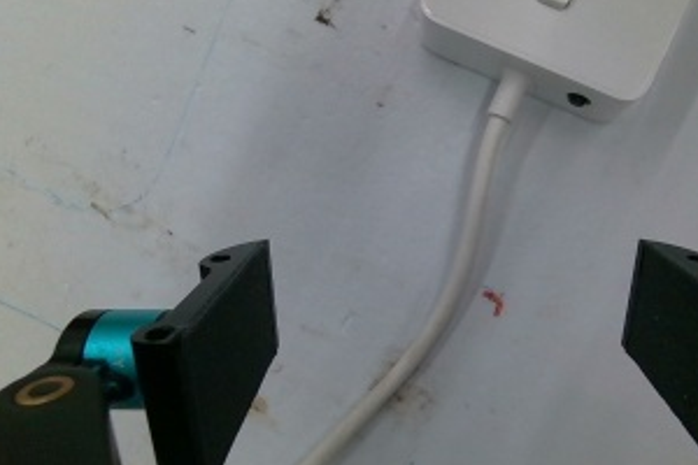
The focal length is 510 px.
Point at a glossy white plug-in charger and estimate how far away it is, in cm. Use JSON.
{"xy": [582, 36], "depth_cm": 17.4}
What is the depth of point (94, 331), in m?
0.081
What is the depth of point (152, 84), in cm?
21.5
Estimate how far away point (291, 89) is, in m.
0.211
